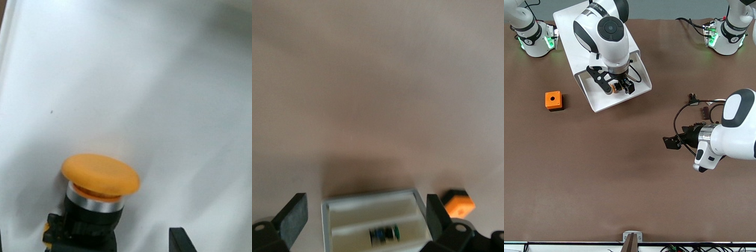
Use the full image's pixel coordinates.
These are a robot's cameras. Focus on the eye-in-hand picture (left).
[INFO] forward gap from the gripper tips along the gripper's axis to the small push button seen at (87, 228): 2.9 cm
